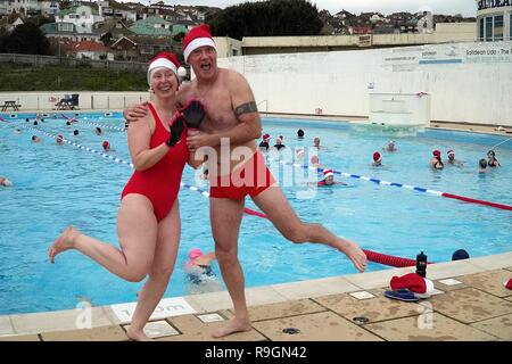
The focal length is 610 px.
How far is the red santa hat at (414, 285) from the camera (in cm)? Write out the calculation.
Edge pixels: (390, 279), (434, 290)
Physical span: about 35.1 cm
Span in pixels = sqrt((434 - 390)^2 + (290 - 279)^2) = 45 px
Distance = focal length * physical span / span in pixels = 610 * 35.1 / 45 = 475.8 cm
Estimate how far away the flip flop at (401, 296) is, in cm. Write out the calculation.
Edge pixels: (384, 292), (419, 298)
Physical span: about 27.9 cm
Span in pixels = sqrt((419 - 384)^2 + (298 - 292)^2) = 36 px
Distance = focal length * physical span / span in pixels = 610 * 27.9 / 36 = 472.8 cm
